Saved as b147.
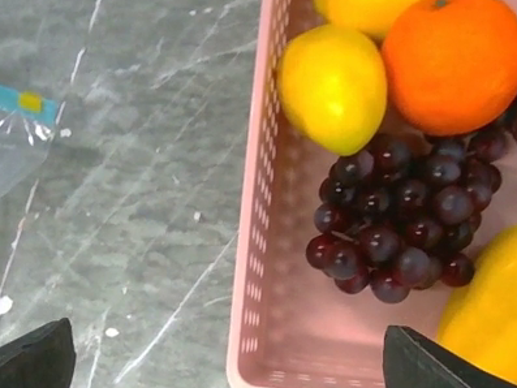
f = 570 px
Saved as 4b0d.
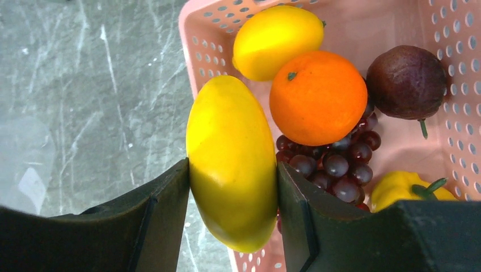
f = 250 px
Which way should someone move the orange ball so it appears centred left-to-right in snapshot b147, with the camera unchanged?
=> left
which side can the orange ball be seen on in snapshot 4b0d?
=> right
